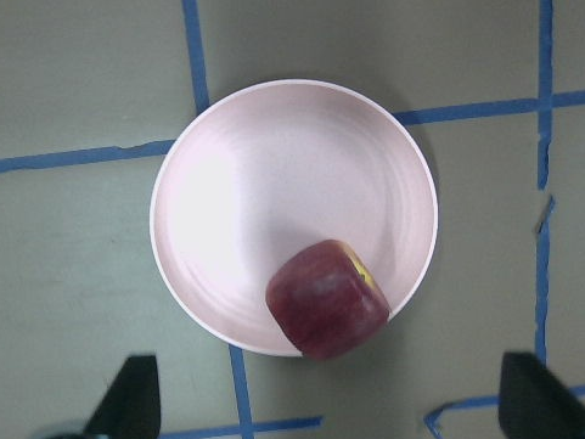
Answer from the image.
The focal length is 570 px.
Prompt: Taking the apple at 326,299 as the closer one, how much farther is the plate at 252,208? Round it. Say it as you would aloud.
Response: Six centimetres.

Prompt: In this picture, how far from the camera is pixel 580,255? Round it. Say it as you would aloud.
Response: Forty-three centimetres.

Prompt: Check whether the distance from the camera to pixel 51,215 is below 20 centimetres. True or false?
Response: False.

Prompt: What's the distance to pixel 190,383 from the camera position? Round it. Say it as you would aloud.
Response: Forty-five centimetres.

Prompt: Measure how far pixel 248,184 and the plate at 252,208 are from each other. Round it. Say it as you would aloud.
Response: Two centimetres.

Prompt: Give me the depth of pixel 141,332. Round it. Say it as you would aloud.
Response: Forty-three centimetres.

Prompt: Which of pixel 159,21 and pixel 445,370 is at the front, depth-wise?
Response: Pixel 159,21.

